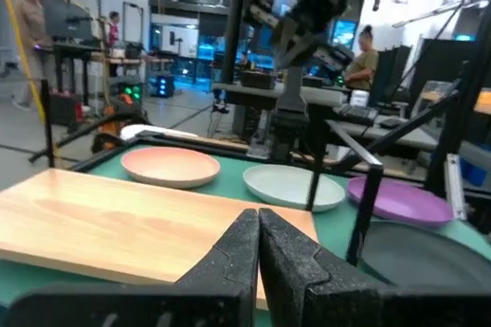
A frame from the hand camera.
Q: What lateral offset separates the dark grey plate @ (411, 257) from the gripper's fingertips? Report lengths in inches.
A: Just about 9.4 inches right.
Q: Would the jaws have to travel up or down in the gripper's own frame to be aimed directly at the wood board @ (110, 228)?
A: The gripper should go down.
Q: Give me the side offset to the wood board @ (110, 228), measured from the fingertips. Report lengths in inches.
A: Best guess: 5.6 inches left.
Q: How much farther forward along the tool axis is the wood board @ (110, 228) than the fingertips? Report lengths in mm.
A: Around 197 millimeters forward.
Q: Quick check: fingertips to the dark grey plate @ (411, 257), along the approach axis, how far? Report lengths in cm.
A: The dark grey plate @ (411, 257): 26.0 centimeters.
